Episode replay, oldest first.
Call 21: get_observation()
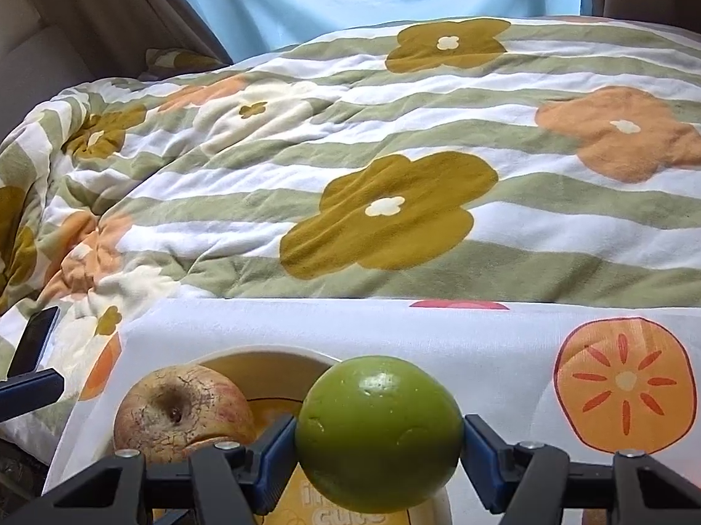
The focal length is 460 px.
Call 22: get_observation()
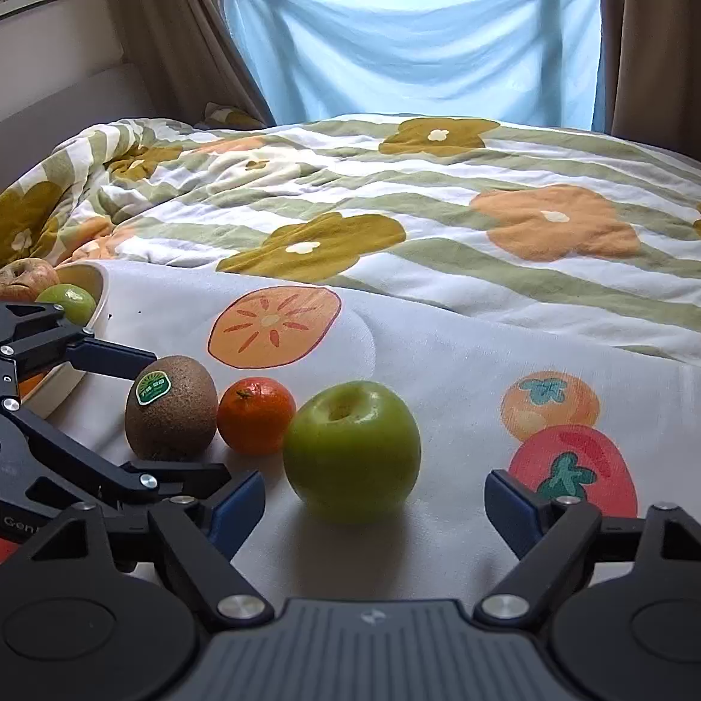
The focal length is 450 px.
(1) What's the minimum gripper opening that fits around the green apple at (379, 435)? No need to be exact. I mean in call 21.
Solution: 2 inches
